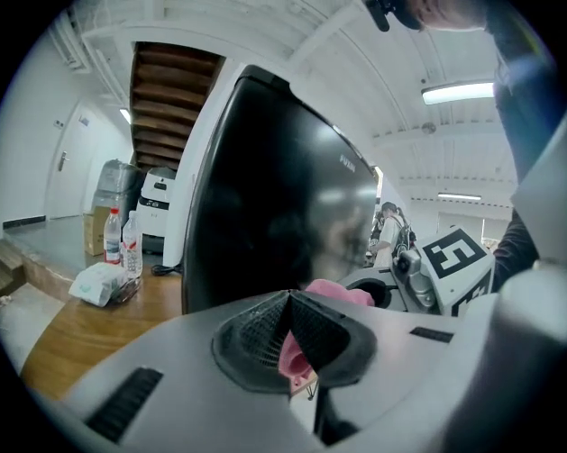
As far as I can tell, the spot at pixel (396, 151) is 2.1m from the camera.
Measured point to point, the spot at pixel (166, 176) and the fridge door @ (275, 205) are 2.0m apart.
Of the spot at pixel (224, 205) and the fridge door @ (275, 205), the camera is closer to the spot at pixel (224, 205).
The camera is separated from the spot at pixel (178, 156) by 2.0m.
The spot at pixel (286, 119) and the spot at pixel (166, 176) differ in depth, and the closer of them is the spot at pixel (286, 119).
Between the spot at pixel (160, 224) and the spot at pixel (405, 194), the one more in the foreground is the spot at pixel (160, 224).
